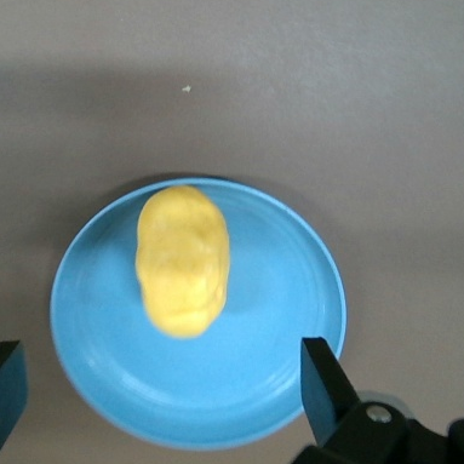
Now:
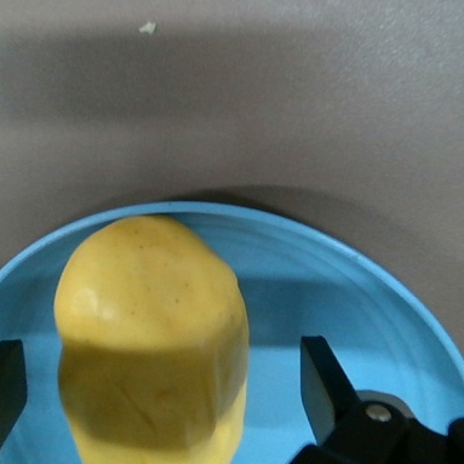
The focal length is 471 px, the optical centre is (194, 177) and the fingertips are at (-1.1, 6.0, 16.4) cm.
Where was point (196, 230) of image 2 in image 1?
[205, 195]
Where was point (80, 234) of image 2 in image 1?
[146, 194]
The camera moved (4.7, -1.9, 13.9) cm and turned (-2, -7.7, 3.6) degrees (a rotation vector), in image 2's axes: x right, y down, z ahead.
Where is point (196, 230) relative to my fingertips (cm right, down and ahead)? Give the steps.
In image 1: (205, 195)
Lens distortion: small
Corrected for the turn = (205, 195) rotated by (2, 7.7, -3.6) degrees = (269, 176)
Shift in x = 269 - 196 = 73 px
Pixels from centre = 269 - 194 = 75 px
Depth = (focal length * move right - pixels from centre * move ahead) / shift = (471 * 4.7 - 75 * 13.9) / 73 = (2213.7 - 1042.5) / 73 = 1171.2 / 73 = 16.0 cm
Right of the camera = (x - centre x) * depth / focal length = (196 - 194) * 16.0 / 471 = 0.1 cm
Down from the camera = (y - centre y) * depth / focal length = (230 - 177) * 16.0 / 471 = 1.8 cm
From the fingertips = (right, down, depth) - fingertips = (0.1, 1.8, 16.0) - (-1.1, 6.0, 16.4) = (1.2, -4.2, -0.4) cm
Is that point where the fingertips would close? no
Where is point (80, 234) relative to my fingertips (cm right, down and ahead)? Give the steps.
In image 1: (146, 194)
Lens distortion: small
Corrected for the turn = (146, 194) rotated by (2, 7.7, -3.6) degrees = (210, 178)
Shift in x = 210 - 80 = 130 px
Pixels from centre = 210 - 194 = 16 px
Depth = (focal length * move right - pixels from centre * move ahead) / shift = (471 * 4.7 - 16 * 13.9) / 130 = (2213.7 - 222.4) / 130 = 1991.3 / 130 = 15.3 cm
Right of the camera = (x - centre x) * depth / focal length = (80 - 194) * 15.3 / 471 = -3.7 cm
Down from the camera = (y - centre y) * depth / focal length = (234 - 177) * 15.3 / 471 = 1.9 cm
From the fingertips = (right, down, depth) - fingertips = (-3.7, 1.9, 15.3) - (-1.1, 6.0, 16.4) = (-2.6, -4.1, -1.1) cm
Is that point where the fingertips would close? no
